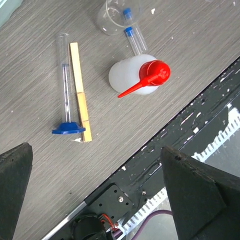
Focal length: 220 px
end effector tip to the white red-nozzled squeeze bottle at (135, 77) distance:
18.0 cm
